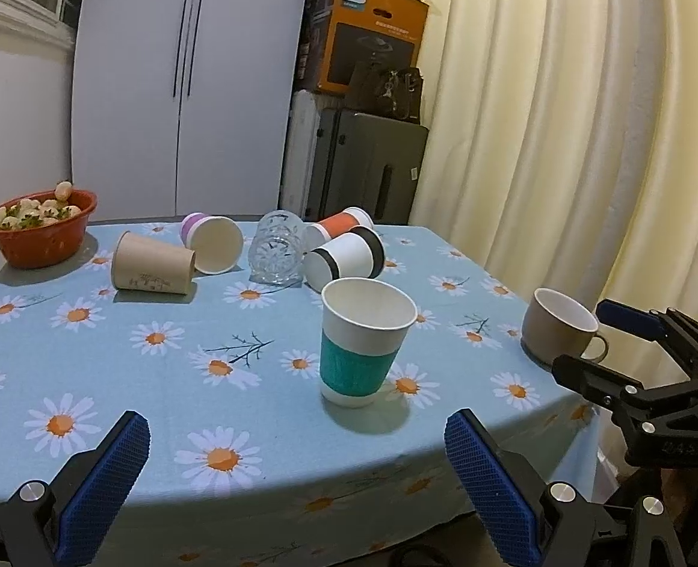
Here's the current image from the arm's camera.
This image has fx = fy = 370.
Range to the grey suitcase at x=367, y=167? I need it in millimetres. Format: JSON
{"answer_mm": 1356}

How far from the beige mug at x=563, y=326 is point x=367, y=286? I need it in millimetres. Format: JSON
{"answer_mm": 254}

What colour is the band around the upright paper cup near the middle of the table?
Teal green

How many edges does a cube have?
A cube has twelve edges.

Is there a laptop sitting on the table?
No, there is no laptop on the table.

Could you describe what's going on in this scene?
Several cups are scattered on a table covered with a flowery cloth, some upright and others lying on their sides. A bowl of pale, rounded items sits at the left, with a tall cupboard, stacked luggage and a box, and long curtains behind. Dark gripper parts show at the edges of the view.

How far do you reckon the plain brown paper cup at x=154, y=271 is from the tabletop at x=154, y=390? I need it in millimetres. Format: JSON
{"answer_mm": 150}

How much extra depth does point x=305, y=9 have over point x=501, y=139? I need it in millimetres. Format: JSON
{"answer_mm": 266}

